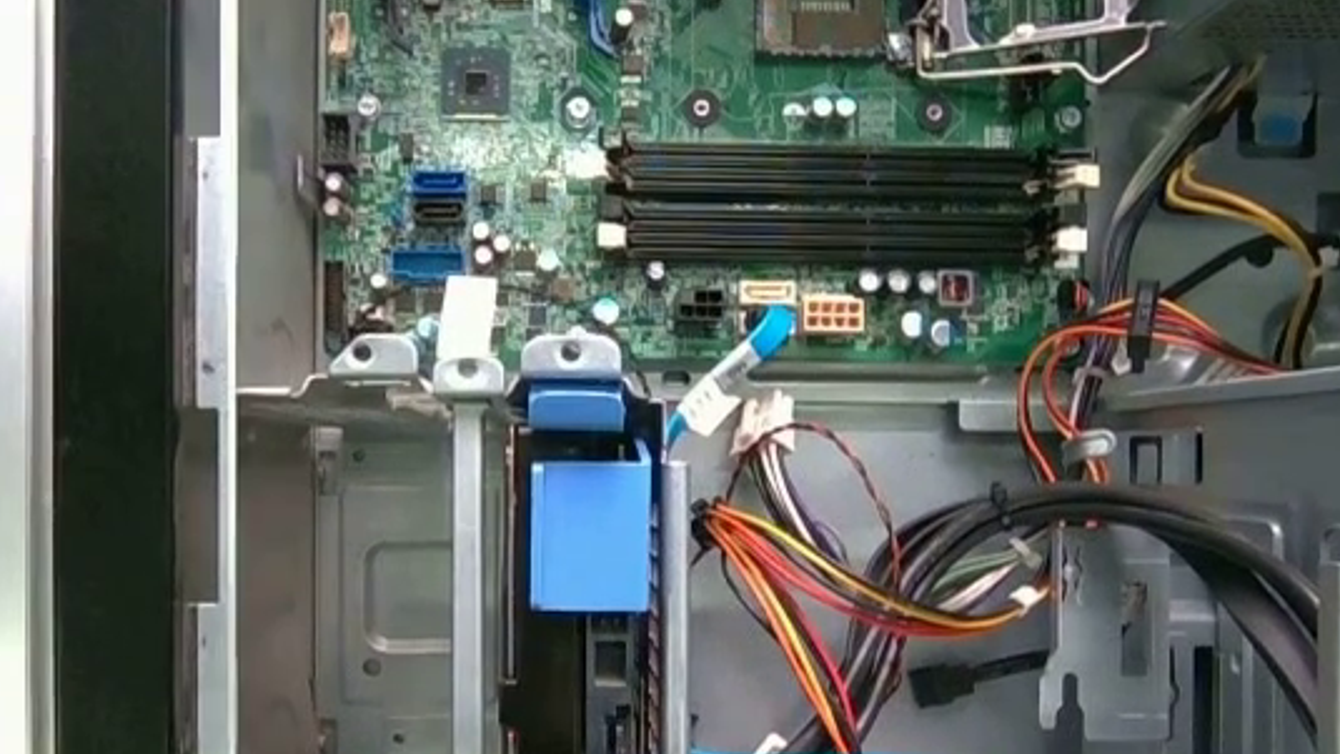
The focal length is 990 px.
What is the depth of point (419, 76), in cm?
31.7
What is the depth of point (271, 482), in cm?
27.4
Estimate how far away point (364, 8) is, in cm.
31.6
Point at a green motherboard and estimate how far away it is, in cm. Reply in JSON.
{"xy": [667, 23], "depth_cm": 32.0}
